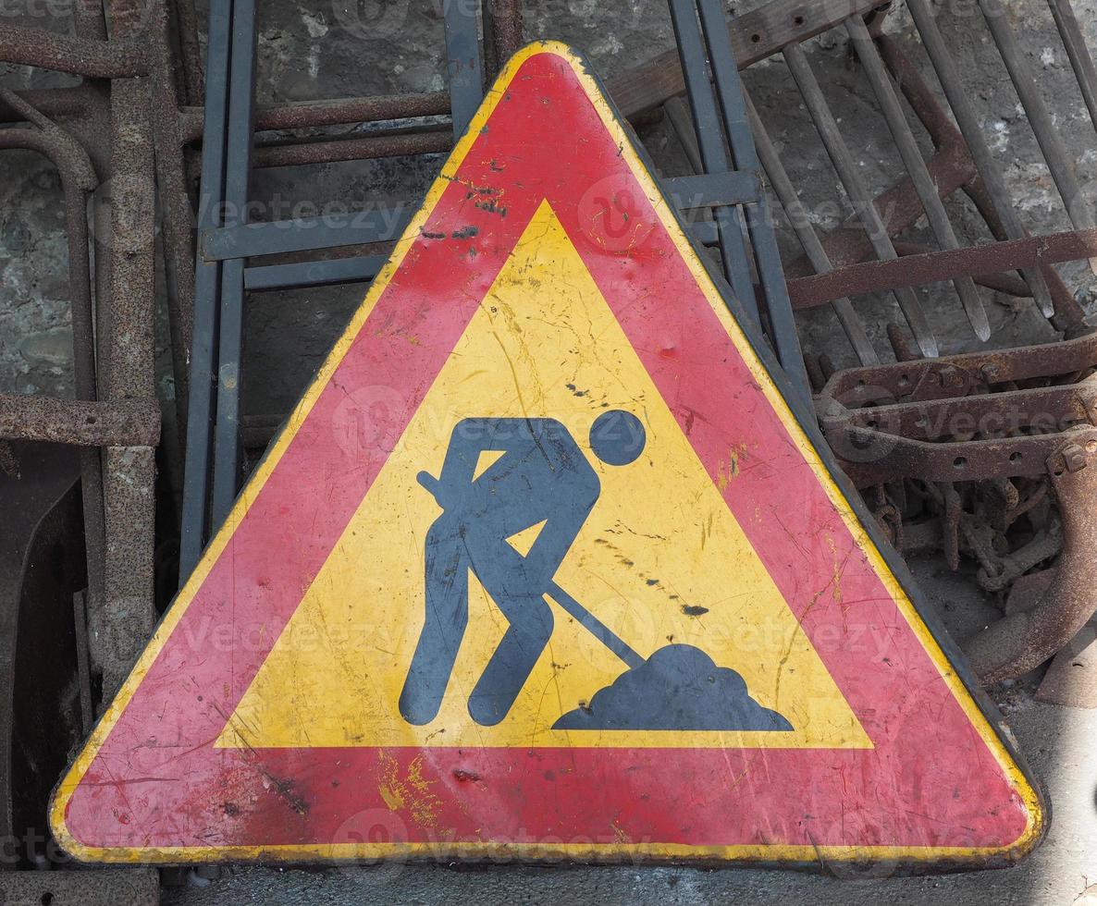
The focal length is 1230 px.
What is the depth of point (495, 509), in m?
0.767
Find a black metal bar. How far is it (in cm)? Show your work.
Location: (856, 191)
Endpoints: (789, 46), (933, 355)
Apparent span = sqrt((933 - 789)^2 + (355 - 46)^2) = 341 px
Real span ≈ 32.6 cm
Depth = focal length * real span / apparent span = 1230 * 32.6 / 341 = 117.6 cm
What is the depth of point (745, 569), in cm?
75.5
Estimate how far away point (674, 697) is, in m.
0.755
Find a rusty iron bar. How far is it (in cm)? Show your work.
Location: (916, 165)
Endpoints: (853, 17), (986, 339)
Apparent span = sqrt((986 - 853)^2 + (339 - 17)^2) = 348 px
Real span ≈ 33.4 cm
Depth = focal length * real span / apparent span = 1230 * 33.4 / 348 = 118.1 cm
